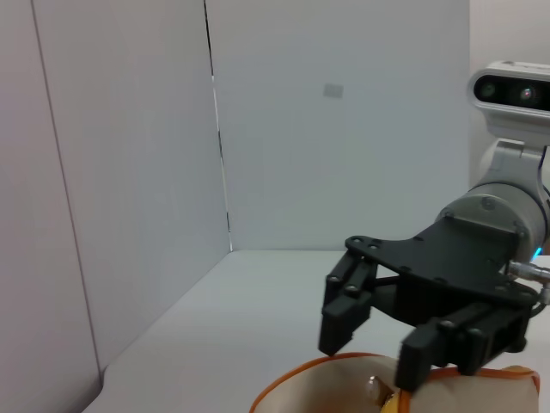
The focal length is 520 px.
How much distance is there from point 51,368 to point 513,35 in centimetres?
100.9

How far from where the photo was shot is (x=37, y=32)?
19.25 inches

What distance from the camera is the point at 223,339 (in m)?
0.62

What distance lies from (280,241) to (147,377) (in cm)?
41.0

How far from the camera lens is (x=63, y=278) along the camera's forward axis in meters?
0.52

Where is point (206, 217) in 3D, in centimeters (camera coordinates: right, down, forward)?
(-10.1, 1.4, 84.7)

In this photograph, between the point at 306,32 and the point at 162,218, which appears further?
the point at 306,32

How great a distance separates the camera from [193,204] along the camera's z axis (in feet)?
2.63

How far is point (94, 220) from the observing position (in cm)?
56.6

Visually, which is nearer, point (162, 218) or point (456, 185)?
point (162, 218)

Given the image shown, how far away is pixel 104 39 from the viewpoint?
58.9 centimetres

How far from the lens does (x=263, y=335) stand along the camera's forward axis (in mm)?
625

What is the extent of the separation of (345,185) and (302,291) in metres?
0.22

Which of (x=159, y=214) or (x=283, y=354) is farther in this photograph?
(x=159, y=214)

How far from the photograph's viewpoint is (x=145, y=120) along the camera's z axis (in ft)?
2.19

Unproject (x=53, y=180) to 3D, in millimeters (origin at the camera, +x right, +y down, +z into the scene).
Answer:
(-206, -27, 506)

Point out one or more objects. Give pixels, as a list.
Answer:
- bag [318, 390]

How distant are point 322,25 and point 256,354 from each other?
1.676 feet
